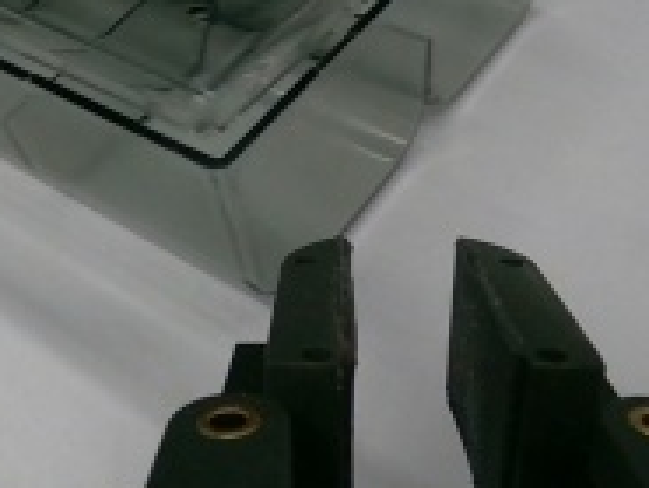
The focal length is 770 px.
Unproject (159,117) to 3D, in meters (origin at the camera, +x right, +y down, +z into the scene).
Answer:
(-0.025, -0.019, 0.117)

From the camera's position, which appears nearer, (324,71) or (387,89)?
(324,71)

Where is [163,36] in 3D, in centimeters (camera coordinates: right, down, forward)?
(-4.1, -5.3, 19.7)

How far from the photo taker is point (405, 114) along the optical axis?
0.158 m

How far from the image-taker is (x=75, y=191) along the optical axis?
0.166 meters

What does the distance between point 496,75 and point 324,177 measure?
0.069 meters

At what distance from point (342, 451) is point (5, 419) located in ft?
0.300

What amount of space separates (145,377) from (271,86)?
61 millimetres

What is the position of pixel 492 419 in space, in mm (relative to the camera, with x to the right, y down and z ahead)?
(18, 18, 79)

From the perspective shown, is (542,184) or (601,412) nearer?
(601,412)

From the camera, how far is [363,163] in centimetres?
15.1

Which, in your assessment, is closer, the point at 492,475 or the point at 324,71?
the point at 492,475

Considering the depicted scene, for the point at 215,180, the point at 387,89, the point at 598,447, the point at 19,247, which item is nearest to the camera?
the point at 598,447

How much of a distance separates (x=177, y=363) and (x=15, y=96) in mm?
56

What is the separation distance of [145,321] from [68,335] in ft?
0.051

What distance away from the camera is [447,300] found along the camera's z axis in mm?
148

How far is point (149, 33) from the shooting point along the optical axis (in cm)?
19.9

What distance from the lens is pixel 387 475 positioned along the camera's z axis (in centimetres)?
12.8

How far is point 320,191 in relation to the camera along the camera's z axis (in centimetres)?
14.1

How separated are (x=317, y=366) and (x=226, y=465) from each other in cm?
1.4

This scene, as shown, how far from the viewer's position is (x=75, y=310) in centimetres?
15.5

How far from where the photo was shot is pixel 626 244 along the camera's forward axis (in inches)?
5.98

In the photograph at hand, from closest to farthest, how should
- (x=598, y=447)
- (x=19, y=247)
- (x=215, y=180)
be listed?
(x=598, y=447) → (x=215, y=180) → (x=19, y=247)
